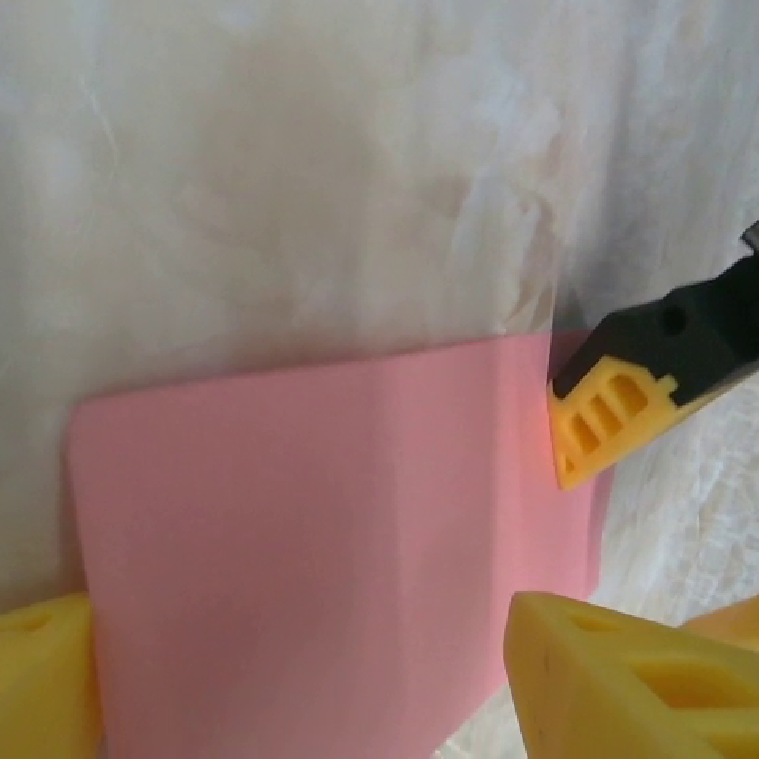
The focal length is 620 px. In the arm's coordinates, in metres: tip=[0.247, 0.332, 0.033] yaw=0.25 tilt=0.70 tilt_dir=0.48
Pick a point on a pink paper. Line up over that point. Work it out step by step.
Pink paper: at (313, 541)
Where the gripper would land: (225, 552)
Gap right in the picture ~ 0.020 m
Gap up in the picture ~ -0.005 m
Picture right, in the arm's axes = (cos(yaw), sin(yaw)) = (cos(0.25), sin(0.25)) = (0.969, 0.247)
Picture up, in the arm's axes = (-sin(yaw), cos(yaw)) = (-0.247, 0.969)
Move = gap right * picture right + gap up * picture up = 0.020 * (0.969, 0.247) + (-0.005) * (-0.247, 0.969) = (0.021, 0.000) m
New position = tip + move = (0.247, 0.332) + (0.021, 0.000) = (0.268, 0.332) m
Distance to move = sqrt(0.021**2 + 0.000**2) = 0.021 m
Lined up to begin with (within 0.02 m)? 0.021 >= 0.02, so no
